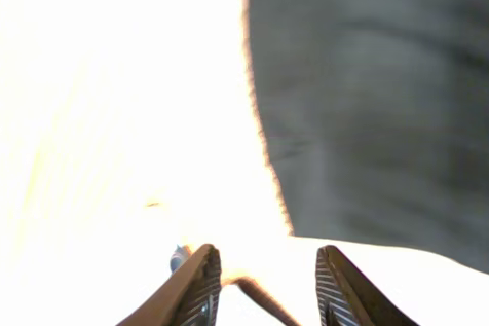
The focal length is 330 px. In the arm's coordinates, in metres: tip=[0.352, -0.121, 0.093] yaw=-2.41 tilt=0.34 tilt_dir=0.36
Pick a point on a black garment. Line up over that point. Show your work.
Black garment: at (426, 52)
Where the gripper would land: (326, 149)
Offset right in the image ≈ 0.045 m
Offset up in the image ≈ 0.054 m
Image right, in the arm's axes = (cos(yaw), sin(yaw)) = (cos(-2.41), sin(-2.41)) = (-0.744, -0.668)
Image up, in the arm's axes = (-sin(yaw), cos(yaw)) = (0.668, -0.744)
Move = offset right * image right + offset up * image up = 0.045 * (-0.744, -0.668) + 0.054 * (0.668, -0.744) = (0.003, -0.070) m
Goal = tip + move = (0.352, -0.121) + (0.003, -0.070) = (0.355, -0.191) m
Distance to move = sqrt(0.003^2 + (-0.070)^2) = 0.070 m
Already lined up (within 0.02 m)? 0.070 >= 0.02, so no
